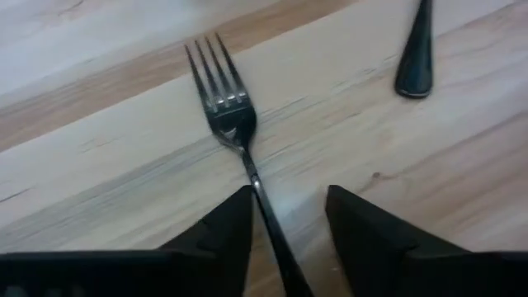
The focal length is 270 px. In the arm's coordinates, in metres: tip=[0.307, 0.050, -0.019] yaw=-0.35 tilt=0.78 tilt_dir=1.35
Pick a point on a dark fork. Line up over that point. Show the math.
Dark fork: pixel (223, 98)
Where the gripper would land: (291, 197)
Error right in the picture ≈ -0.027 m
Error up in the picture ≈ 0.042 m
Picture right, in the arm's axes = (cos(yaw), sin(yaw)) = (cos(-0.35), sin(-0.35)) = (0.939, -0.343)
Picture up, in the arm's axes = (-sin(yaw), cos(yaw)) = (0.343, 0.939)
Move = error right × picture right + error up × picture up = -0.027 × (0.939, -0.343) + 0.042 × (0.343, 0.939) = (-0.011, 0.049) m
Target = tip + move = (0.307, 0.050) + (-0.011, 0.049) = (0.296, 0.099) m
Length of the move = √((-0.011)² + 0.049²) = 0.050 m
Lined up to begin with (within 0.02 m)? 0.050 ≥ 0.02, so no
